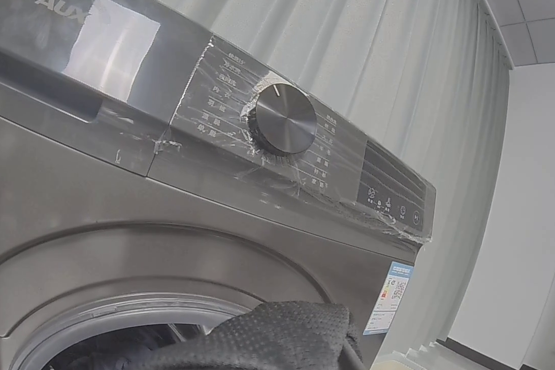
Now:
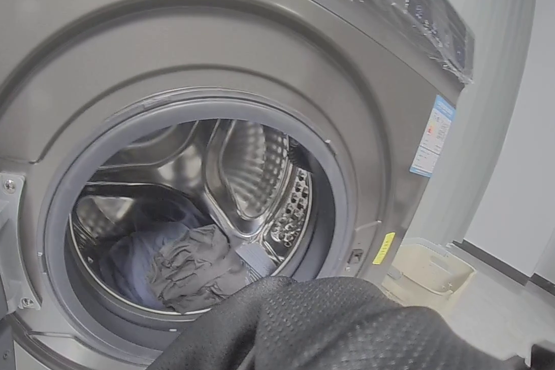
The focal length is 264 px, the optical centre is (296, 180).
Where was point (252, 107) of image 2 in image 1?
[193, 312]
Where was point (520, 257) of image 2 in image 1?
[506, 351]
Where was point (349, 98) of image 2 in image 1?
[294, 290]
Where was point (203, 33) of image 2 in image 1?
[146, 253]
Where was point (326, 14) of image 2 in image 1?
[268, 225]
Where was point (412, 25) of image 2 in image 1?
[362, 213]
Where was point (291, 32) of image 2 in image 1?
[232, 245]
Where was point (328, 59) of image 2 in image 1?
[271, 262]
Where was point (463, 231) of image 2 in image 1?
[446, 330]
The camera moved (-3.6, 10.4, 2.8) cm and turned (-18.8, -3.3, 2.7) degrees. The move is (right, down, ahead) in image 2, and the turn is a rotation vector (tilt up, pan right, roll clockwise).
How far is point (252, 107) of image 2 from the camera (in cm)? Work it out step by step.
Same point in image 1: (193, 312)
Lens distortion: too large to triangulate
Estimated depth: about 20.2 cm
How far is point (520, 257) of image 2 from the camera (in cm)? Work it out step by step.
Same point in image 1: (506, 351)
Lens distortion: too large to triangulate
Estimated depth: about 179.0 cm
